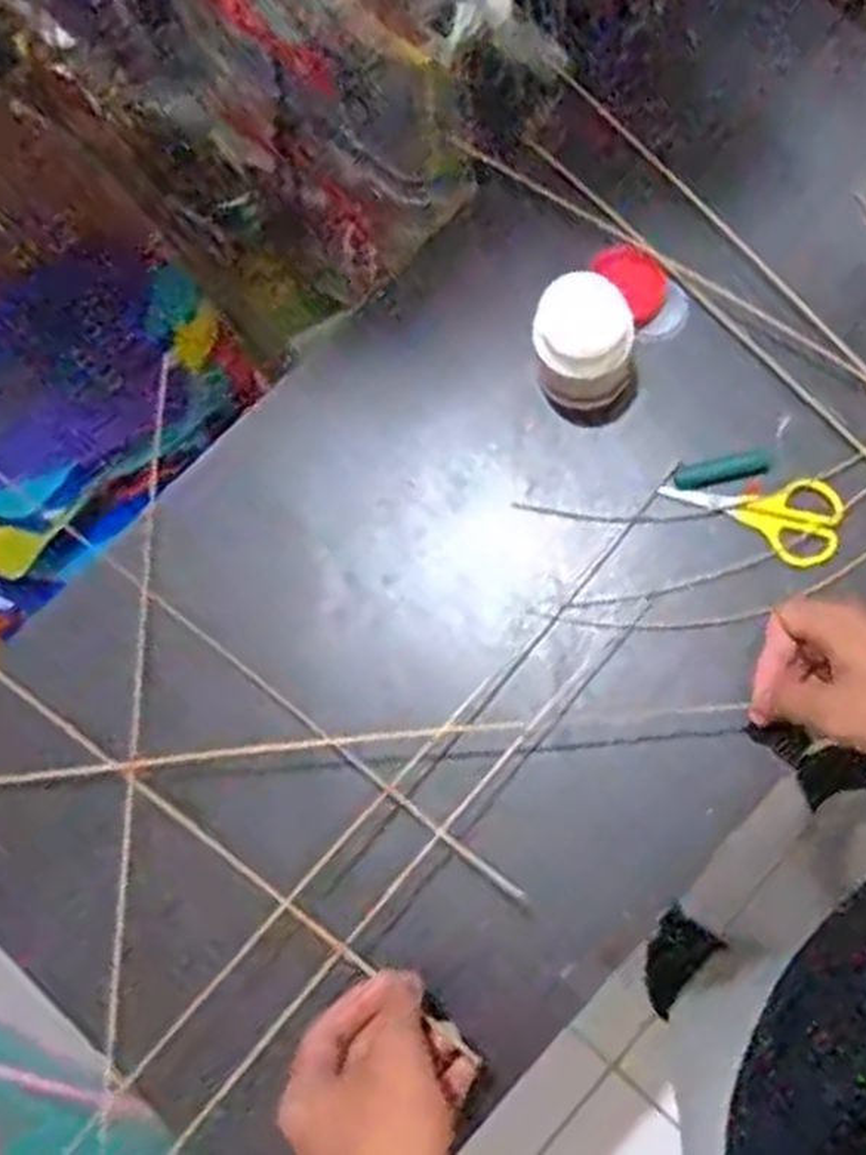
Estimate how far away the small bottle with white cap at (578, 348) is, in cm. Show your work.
Opposite edges: (584, 270), (584, 427)
Real size ≈ 9.5 cm
Size in the image = 427 − 270 = 157 px
Focal length ≈ 1090 px
Depth = focal length × real size ÷ size in the image = 1090 × 9.5 ÷ 157 = 66.0 cm
